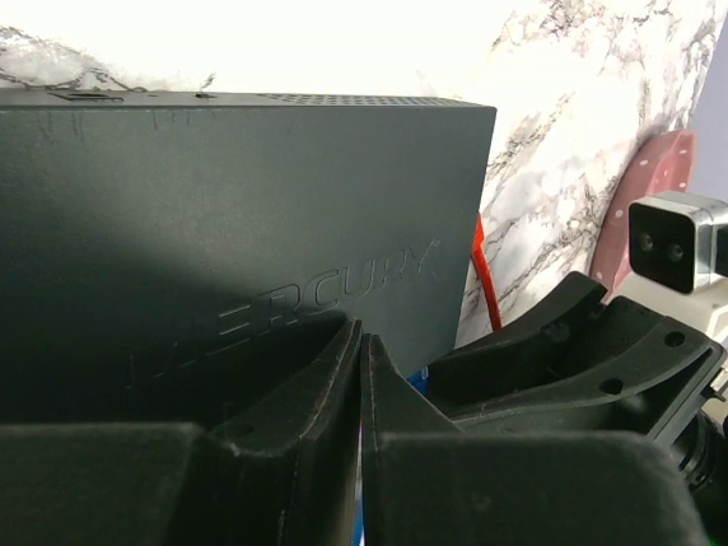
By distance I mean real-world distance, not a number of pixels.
**Give an estimate of the distance between point [649, 326] and point [586, 320]. No need to be exact.**
About 3 centimetres, straight-line.

**For the log: distance between point [611, 50] and point [435, 87]? No need to be exact.**
approx 18 centimetres

**How far is point [141, 247] located from point [385, 26]? No need to be exact.**
I'd say 11 centimetres.

**Given point [435, 87] and point [586, 320], return the one closer to the camera.**
That would be point [435, 87].

**Compare the depth of point [649, 326] and point [141, 247]; which is closer to the camera?**
It's point [141, 247].

**Find the distance between point [385, 26] and the camera. No need to be exact.**
Approximately 16 centimetres.

